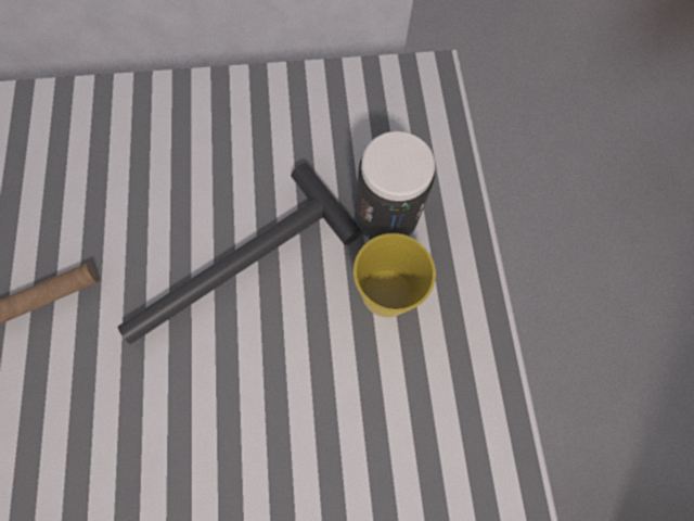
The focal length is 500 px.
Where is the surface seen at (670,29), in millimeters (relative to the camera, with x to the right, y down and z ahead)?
(1056, -752, 1624)

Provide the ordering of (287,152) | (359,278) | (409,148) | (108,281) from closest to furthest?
(409,148)
(359,278)
(108,281)
(287,152)

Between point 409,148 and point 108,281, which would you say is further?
point 108,281

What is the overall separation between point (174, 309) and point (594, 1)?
176.0cm

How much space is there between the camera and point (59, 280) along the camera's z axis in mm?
549

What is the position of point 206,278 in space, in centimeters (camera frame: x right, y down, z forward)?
(-15.6, 2.0, 55.3)

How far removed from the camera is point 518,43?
62.69 inches

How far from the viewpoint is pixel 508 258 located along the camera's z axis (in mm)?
1353

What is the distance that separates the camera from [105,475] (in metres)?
0.509

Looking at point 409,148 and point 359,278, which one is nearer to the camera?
point 409,148

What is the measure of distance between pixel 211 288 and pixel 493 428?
0.343 metres

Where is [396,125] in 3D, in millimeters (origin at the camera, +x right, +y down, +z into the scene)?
(65, -177, 653)

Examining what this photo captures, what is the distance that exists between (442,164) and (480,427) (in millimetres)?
318

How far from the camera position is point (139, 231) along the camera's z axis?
23.49 inches

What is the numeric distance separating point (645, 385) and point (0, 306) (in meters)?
1.356

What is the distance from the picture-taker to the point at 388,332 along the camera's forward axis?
1.847ft

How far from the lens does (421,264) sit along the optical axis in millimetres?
529

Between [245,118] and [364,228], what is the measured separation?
8.88 inches

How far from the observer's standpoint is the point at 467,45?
62.47 inches

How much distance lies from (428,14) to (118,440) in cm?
156.6

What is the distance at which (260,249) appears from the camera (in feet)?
1.863

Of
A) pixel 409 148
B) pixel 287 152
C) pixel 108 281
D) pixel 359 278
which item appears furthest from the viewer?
pixel 287 152

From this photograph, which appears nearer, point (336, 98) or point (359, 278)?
point (359, 278)
